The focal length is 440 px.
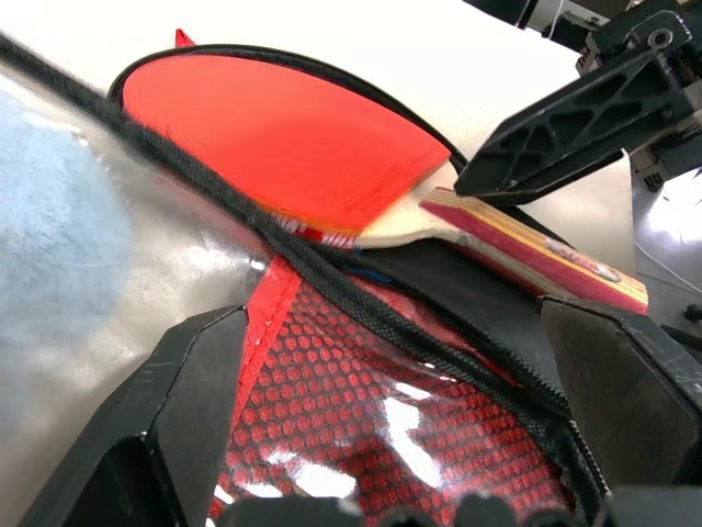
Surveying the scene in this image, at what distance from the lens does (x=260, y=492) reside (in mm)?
93

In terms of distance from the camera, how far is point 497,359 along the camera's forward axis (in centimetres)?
13.8

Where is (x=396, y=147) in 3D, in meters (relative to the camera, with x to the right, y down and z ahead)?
(0.021, -0.055, 0.199)

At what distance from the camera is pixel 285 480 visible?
0.096 meters

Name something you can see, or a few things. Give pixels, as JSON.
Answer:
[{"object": "red mesh pocket", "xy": [362, 407]}]

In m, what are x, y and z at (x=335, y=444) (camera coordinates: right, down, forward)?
(-0.004, 0.044, 0.106)

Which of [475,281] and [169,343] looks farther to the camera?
[475,281]

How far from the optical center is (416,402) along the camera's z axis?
0.123 metres

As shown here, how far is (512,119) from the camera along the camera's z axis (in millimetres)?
153

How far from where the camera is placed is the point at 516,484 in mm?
117

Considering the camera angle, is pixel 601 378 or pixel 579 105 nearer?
pixel 601 378

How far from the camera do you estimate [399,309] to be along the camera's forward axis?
13.8 centimetres

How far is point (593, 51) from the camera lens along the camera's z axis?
0.509ft

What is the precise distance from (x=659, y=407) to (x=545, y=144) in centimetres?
11.3

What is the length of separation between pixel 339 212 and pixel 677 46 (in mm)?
117

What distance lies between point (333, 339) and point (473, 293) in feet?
0.235

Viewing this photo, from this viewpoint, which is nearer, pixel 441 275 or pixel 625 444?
pixel 625 444

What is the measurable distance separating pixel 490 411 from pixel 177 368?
0.323 feet
